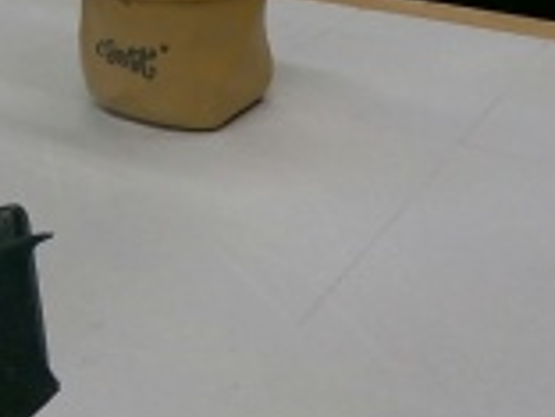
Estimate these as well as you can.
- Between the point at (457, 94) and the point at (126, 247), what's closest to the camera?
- the point at (126, 247)
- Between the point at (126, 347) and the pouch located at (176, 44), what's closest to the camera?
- the point at (126, 347)
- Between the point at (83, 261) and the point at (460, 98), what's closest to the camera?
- the point at (83, 261)
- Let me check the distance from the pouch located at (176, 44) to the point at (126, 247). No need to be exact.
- 10cm
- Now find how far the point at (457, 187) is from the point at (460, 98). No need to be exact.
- 9cm
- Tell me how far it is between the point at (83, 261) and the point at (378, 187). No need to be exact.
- 11cm
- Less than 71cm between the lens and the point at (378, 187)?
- yes
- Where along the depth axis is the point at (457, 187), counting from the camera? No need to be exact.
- 29cm
